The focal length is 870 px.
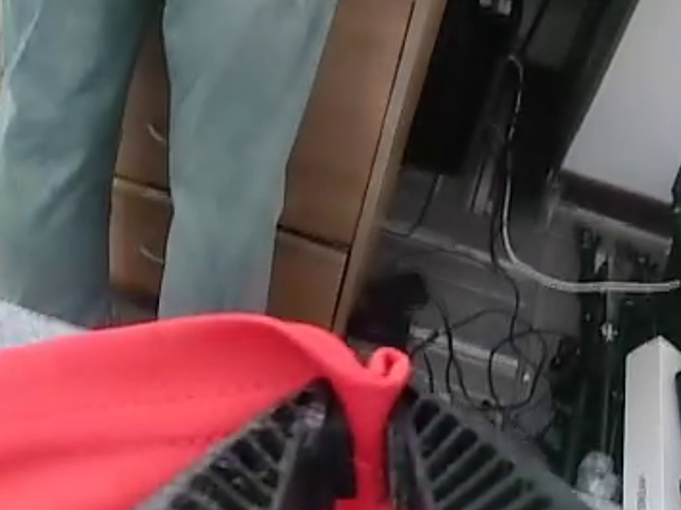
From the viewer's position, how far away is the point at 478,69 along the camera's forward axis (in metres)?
1.458

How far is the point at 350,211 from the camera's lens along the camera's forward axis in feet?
3.726

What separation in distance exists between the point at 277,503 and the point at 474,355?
4.228 feet

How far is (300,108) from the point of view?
2.985 ft

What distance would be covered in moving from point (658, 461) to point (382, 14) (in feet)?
2.193

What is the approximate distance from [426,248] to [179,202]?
2.104 ft

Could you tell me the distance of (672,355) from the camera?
1253 millimetres

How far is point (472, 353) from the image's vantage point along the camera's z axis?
136.7 centimetres

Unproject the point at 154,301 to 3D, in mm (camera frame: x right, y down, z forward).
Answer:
(-254, 65, 1221)

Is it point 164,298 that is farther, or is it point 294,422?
point 164,298

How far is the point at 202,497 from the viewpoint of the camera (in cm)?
10.3

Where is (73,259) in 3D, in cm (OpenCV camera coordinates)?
(-29.6, 0.6, 100.5)

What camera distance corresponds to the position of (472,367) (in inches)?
53.08

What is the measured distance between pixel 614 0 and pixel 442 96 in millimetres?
320

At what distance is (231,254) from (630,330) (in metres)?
0.722

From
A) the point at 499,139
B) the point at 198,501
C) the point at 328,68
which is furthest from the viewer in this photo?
the point at 499,139

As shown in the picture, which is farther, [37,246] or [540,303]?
[540,303]

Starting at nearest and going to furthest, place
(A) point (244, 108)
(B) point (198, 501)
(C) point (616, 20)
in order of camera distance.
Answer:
(B) point (198, 501) → (A) point (244, 108) → (C) point (616, 20)

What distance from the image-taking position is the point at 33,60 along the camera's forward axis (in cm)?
87.0

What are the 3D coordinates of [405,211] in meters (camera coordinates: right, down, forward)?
(0.117, -0.078, 1.563)

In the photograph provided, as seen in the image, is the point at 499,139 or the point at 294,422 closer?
the point at 294,422

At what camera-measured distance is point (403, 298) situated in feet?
4.583

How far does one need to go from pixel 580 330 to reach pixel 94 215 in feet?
2.638
